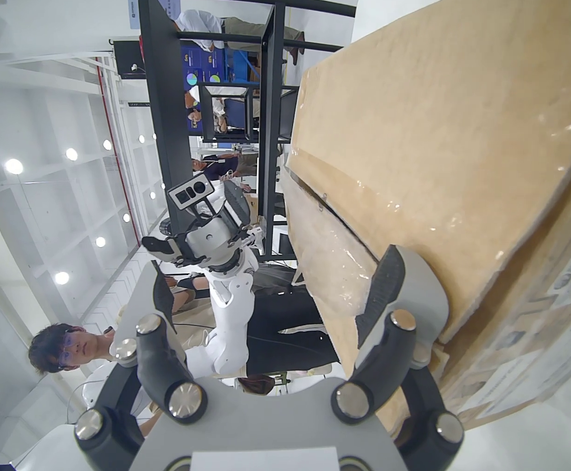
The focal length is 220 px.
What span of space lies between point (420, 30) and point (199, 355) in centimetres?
64.8

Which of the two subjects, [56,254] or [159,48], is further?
[56,254]

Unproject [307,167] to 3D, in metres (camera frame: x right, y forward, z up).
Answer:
(0.022, 0.233, 0.068)

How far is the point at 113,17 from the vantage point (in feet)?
8.750

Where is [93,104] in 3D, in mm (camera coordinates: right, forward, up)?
(-3707, 3978, 2528)

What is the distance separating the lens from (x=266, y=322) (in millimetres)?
824

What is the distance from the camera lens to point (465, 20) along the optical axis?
0.072m

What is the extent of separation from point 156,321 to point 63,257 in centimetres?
482.4

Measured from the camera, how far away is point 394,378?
0.062m

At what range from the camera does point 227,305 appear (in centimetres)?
43.9

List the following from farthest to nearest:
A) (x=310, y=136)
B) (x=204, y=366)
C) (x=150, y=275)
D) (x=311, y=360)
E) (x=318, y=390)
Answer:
(x=311, y=360), (x=204, y=366), (x=310, y=136), (x=150, y=275), (x=318, y=390)

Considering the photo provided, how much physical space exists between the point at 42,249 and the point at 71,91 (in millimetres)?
2717

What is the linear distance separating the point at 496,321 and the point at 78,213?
5.210 meters

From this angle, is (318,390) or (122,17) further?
(122,17)

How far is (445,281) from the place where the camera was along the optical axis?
82mm

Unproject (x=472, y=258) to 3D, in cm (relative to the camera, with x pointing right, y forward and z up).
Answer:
(6.2, 7.2, -0.8)

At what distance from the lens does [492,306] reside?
70 millimetres

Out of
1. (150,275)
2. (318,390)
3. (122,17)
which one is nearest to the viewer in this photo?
(318,390)

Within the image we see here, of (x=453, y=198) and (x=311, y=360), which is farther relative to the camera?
(x=311, y=360)

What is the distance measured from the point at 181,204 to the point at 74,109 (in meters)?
5.238

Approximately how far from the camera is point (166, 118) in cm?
62.5

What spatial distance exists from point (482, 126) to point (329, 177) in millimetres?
120

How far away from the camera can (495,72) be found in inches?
2.52
